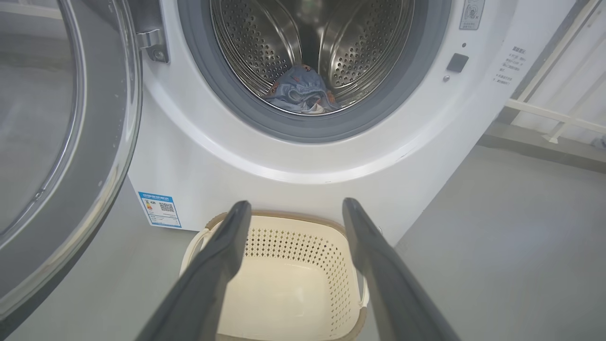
(1) What's the range from the camera to the steel drum near (265, 47)? Give it in metres.
Solution: 0.582
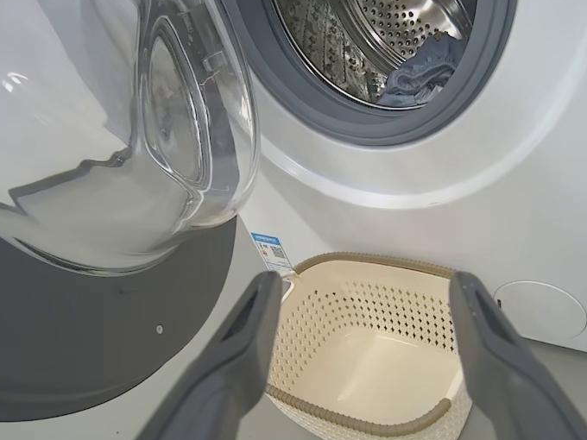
(2) What's the range from the camera to the machine near (576, 165)? Give it in metres.
Solution: 0.336
